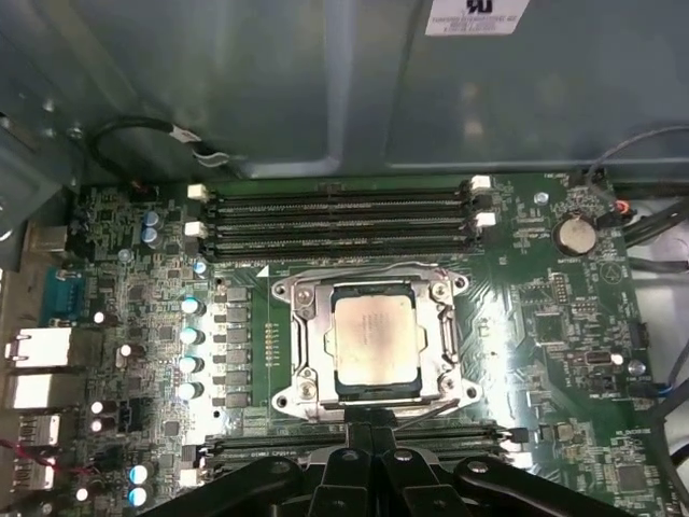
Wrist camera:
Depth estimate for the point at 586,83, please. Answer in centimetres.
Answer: 17.2 centimetres.
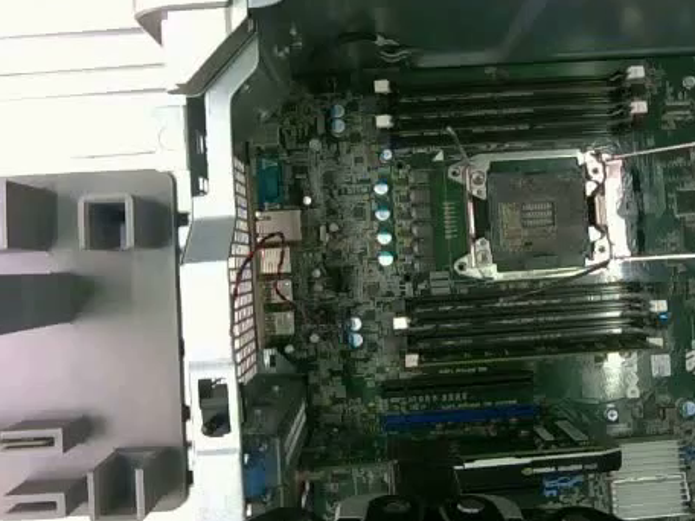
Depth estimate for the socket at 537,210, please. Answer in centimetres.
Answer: 35.0 centimetres.
